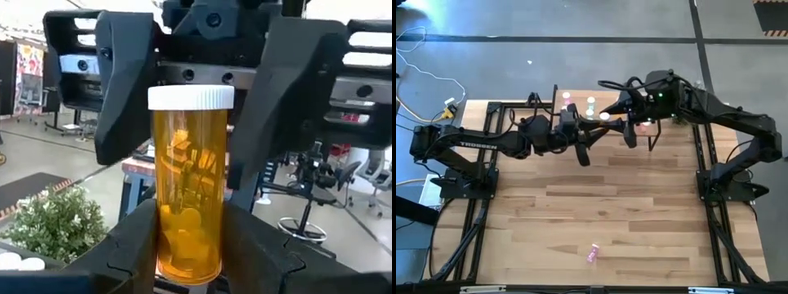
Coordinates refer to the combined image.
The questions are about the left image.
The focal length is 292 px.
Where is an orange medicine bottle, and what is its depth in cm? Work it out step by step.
Location: (189, 183)
Edges: (190, 85), (190, 285)
Apparent size = 285 - 85 = 200 px
Actual size ≈ 6.2 cm
Distance = focal length * actual size / apparent size = 292 * 6.2 / 200 = 9.1 cm
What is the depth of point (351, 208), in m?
4.156
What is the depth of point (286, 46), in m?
0.126
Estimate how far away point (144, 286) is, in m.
0.067
